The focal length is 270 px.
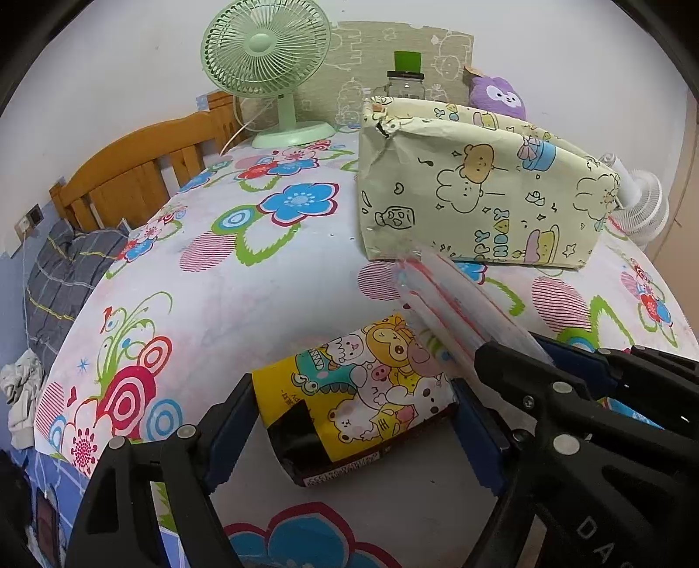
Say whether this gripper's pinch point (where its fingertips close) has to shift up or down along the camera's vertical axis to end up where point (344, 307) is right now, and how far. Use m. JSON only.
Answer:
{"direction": "up", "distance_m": 0.033}

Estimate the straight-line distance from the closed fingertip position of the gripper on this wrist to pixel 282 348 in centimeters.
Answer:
4.1

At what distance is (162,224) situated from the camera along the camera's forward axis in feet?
0.831

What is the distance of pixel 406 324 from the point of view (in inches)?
4.60

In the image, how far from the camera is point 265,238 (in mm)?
213

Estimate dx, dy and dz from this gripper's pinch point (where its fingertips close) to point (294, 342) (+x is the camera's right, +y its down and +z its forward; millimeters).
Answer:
(-31, -14, 13)

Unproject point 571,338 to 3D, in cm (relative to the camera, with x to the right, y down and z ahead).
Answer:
(14.6, 2.2, 13.5)

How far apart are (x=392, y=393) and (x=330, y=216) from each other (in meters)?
0.177

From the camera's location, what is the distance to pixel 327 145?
1.331 ft

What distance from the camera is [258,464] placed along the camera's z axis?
0.325ft

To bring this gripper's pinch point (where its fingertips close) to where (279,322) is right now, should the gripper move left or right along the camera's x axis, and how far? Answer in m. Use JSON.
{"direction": "left", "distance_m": 0.043}

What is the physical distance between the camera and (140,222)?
673 millimetres

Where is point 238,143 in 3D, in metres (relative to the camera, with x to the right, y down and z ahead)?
(-0.276, -0.391, 0.522)

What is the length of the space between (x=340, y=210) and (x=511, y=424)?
0.706 ft

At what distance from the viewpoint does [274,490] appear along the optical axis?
9.1cm

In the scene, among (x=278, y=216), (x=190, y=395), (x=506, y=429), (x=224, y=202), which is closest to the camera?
(x=506, y=429)

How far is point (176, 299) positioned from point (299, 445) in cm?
15.1

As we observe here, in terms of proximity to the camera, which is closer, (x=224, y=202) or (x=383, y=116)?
(x=383, y=116)

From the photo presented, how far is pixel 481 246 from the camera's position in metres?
0.164

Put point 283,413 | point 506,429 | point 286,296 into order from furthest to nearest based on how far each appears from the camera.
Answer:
point 286,296
point 283,413
point 506,429

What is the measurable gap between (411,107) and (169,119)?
26.77 inches

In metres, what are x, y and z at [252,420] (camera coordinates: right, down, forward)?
(-0.040, 0.046, 0.094)

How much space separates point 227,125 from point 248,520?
2.328ft

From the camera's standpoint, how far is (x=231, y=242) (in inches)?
8.41

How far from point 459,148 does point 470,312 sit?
0.084 metres

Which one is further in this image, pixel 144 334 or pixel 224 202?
pixel 224 202

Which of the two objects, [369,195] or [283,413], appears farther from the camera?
[369,195]
